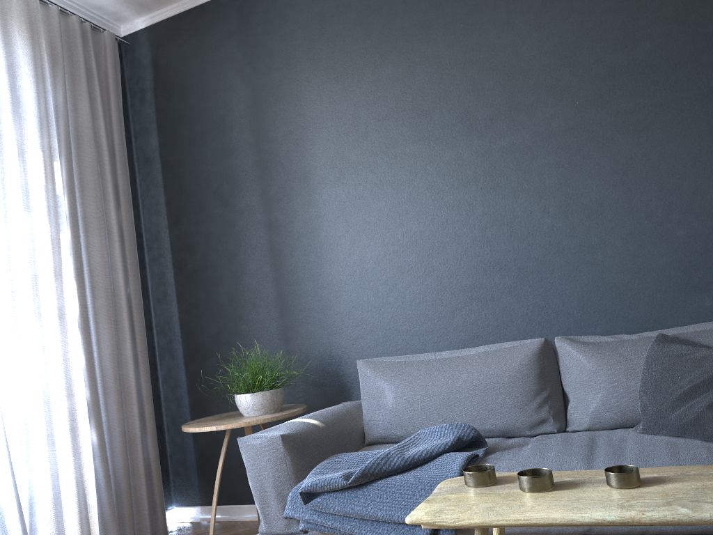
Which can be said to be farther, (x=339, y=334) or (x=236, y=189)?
(x=236, y=189)

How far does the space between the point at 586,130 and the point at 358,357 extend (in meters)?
1.52

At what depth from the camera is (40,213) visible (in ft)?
9.26

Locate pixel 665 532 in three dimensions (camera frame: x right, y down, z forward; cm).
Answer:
(87, 71, 173)

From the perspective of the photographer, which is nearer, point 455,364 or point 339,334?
point 455,364

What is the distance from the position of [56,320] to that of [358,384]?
4.83 ft

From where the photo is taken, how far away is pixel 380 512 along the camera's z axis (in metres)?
2.01

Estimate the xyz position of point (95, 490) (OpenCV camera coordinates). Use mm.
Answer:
(-1201, 983, 2844)

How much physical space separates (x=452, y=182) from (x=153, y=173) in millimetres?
1842

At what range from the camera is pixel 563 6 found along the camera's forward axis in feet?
9.19

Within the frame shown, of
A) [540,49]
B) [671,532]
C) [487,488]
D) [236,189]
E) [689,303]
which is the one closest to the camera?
[487,488]

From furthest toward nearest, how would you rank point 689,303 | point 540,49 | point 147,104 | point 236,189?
point 147,104, point 236,189, point 540,49, point 689,303

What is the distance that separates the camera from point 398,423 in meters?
2.63

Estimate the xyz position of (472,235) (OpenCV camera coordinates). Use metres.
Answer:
(0.55, -0.20, 2.94)

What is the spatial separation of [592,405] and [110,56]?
303cm

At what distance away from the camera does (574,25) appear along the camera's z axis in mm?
2782

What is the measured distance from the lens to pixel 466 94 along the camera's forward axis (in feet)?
9.74

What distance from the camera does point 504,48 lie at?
290 centimetres

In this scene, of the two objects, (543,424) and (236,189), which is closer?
(543,424)

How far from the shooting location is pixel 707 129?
8.40 ft

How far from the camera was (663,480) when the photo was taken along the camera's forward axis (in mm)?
1206

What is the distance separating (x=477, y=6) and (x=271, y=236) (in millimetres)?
1552

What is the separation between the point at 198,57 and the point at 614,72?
7.46ft
